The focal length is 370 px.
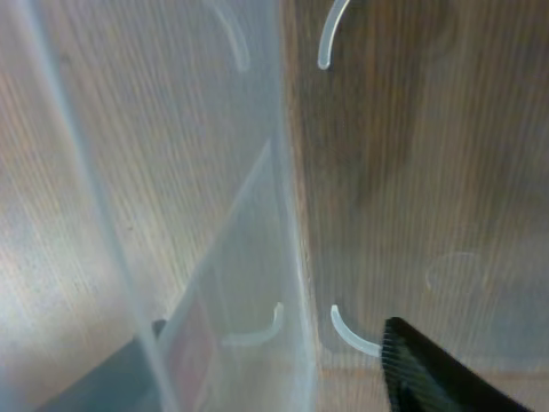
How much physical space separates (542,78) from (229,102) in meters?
0.086

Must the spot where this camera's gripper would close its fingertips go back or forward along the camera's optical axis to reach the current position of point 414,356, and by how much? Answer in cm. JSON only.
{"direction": "back", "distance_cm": 2.3}

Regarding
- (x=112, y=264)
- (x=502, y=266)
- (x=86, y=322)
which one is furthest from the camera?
(x=86, y=322)

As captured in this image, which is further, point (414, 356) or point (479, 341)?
point (479, 341)

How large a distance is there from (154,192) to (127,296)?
0.056 metres

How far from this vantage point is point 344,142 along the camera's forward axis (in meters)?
0.113

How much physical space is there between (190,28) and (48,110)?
56 millimetres

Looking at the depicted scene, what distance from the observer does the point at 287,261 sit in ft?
0.452

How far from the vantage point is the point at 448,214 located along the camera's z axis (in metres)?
0.120

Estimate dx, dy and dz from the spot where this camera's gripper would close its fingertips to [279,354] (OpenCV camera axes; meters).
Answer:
(0.002, 0.031, 0.066)

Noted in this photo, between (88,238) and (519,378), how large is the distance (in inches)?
7.37

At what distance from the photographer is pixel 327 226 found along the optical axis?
0.128 metres

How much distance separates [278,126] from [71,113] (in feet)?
0.219

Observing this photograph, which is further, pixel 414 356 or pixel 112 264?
pixel 112 264

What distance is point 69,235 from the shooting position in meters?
0.145

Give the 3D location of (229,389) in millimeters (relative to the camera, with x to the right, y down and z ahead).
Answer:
(-22, 89, 178)

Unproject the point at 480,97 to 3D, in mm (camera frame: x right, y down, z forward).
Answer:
(57, -30, 101)

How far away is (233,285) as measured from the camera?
0.145 metres

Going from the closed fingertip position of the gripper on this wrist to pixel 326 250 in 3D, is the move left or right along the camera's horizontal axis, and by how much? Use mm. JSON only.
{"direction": "right", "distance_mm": 18}

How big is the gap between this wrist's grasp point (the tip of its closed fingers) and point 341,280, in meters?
0.051

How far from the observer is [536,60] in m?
0.095

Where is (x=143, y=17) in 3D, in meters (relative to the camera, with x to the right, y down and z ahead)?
(-0.036, -0.052, 0.102)

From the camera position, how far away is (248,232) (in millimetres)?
133

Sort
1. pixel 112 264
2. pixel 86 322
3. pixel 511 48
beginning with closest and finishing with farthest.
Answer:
pixel 511 48 < pixel 112 264 < pixel 86 322

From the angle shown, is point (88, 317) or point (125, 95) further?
point (88, 317)

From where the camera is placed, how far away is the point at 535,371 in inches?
5.98

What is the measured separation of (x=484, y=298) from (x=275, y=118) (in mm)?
101
